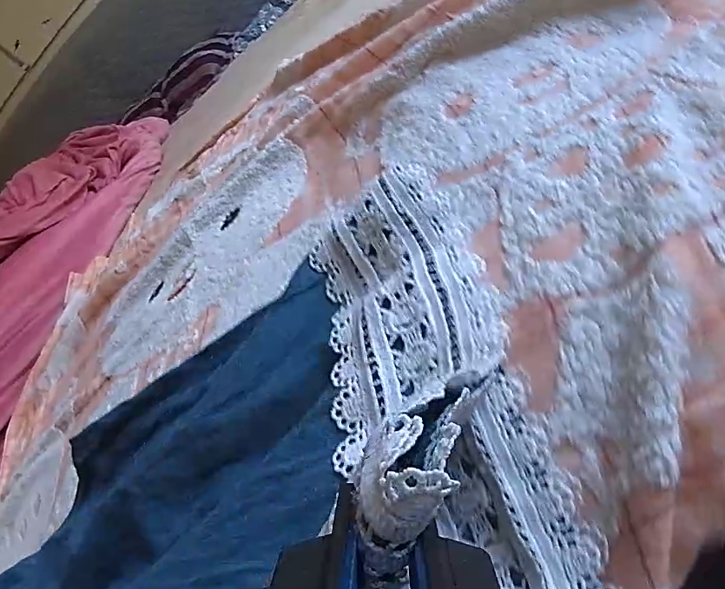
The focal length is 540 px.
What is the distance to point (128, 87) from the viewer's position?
6.349 feet

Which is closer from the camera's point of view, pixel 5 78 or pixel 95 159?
pixel 95 159

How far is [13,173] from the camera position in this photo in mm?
2024

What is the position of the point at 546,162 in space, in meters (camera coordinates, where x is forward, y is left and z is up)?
(0.232, -0.084, 0.063)

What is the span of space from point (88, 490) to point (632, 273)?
334mm

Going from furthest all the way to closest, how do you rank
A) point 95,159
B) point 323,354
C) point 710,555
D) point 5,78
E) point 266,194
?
point 5,78 → point 95,159 → point 266,194 → point 323,354 → point 710,555

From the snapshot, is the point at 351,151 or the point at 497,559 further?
the point at 351,151

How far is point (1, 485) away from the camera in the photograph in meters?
0.640

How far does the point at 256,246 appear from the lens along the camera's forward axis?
16.08 inches

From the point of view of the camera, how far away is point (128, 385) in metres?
0.423

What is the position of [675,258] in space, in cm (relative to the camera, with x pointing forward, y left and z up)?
(15.7, -10.4, 1.5)

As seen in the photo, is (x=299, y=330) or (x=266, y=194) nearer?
(x=299, y=330)

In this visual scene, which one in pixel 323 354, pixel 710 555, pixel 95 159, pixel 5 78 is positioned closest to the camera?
pixel 710 555

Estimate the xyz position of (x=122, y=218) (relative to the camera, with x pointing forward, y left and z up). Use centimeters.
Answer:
(107.1, 51.8, 17.8)

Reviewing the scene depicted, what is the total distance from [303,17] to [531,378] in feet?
4.344

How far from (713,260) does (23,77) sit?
8.664 ft

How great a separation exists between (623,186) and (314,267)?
0.158 metres

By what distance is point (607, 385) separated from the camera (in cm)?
15.3

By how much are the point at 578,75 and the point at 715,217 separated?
5.49 inches

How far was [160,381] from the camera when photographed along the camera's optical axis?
0.306 meters

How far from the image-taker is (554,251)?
196 millimetres

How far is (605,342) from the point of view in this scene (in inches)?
6.33

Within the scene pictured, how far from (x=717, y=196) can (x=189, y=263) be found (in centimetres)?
44.6
